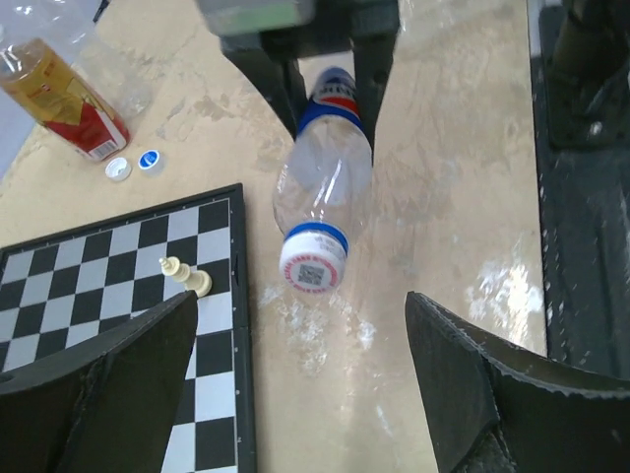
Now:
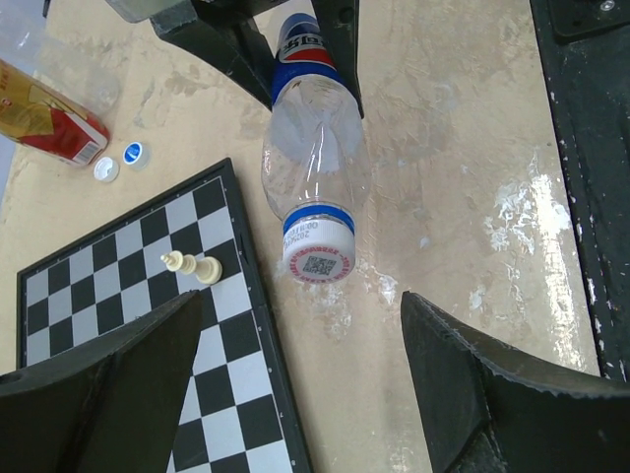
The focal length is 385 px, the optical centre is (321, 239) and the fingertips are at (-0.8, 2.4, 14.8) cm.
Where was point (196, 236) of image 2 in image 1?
[193, 248]
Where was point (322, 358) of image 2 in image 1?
[290, 390]
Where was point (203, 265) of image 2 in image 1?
[195, 277]
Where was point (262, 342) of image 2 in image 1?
[235, 363]
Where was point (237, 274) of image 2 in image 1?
[226, 292]
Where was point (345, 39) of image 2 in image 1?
[374, 97]
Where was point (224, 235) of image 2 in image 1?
[221, 253]
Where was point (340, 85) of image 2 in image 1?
[361, 132]
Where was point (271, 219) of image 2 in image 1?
[268, 246]
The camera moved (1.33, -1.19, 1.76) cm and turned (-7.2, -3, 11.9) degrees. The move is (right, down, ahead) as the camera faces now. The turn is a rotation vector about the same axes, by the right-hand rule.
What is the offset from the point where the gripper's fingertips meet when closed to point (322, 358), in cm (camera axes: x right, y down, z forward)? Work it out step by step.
Same point in image 1: (290, 390)
Lens distortion: small
With the camera's turn undone = (290, 390) rotated by (7.2, 3, -11.9) degrees = (337, 338)
Parallax in y = 338 - 358 = -20 px
Pixels from centre = 338 - 239 = 99 px
Depth = (focal length * move down - pixels from centre * move ahead) / parallax = (385 * (-1.19) - 99 * 1.76) / (-20) = (-458.15 - 174.24) / (-20) = -632.39 / (-20) = 31.6 cm
Right of the camera = (x - centre x) * depth / focal length = (322 - 321) * 31.6 / 385 = 0.1 cm
Down from the camera = (y - centre y) * depth / focal length = (358 - 239) * 31.6 / 385 = 9.8 cm
Offset = (right, down, depth) - fingertips = (0.1, 9.8, 31.6) - (-0.8, 2.4, 14.8) = (0.9, 7.4, 16.8) cm
Between the fingers? no
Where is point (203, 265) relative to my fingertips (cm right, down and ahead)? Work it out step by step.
Same point in image 1: (195, 277)
Lens distortion: small
With the camera's turn undone = (195, 277) rotated by (7.2, 3, -11.9) degrees = (223, 251)
Parallax in x = 223 - 203 = 20 px
Pixels from centre = 223 - 321 = -98 px
Depth = (focal length * move right - pixels from centre * move ahead) / parallax = (385 * 1.33 - (-98) * 1.76) / 20 = (512.05 - (-172.48)) / 20 = 684.53 / 20 = 34.2 cm
Right of the camera = (x - centre x) * depth / focal length = (203 - 321) * 34.2 / 385 = -10.5 cm
Down from the camera = (y - centre y) * depth / focal length = (265 - 239) * 34.2 / 385 = 2.3 cm
Offset = (right, down, depth) - fingertips = (-10.5, 2.3, 34.2) - (-0.8, 2.4, 14.8) = (-9.7, -0.1, 19.4) cm
Between the fingers? no
